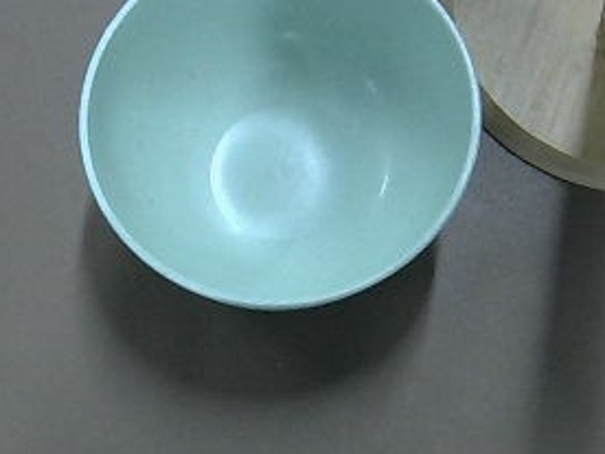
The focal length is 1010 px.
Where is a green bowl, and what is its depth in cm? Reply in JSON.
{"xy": [281, 97], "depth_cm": 38.6}
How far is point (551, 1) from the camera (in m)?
0.385
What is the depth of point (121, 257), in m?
0.392
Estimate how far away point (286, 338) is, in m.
0.380
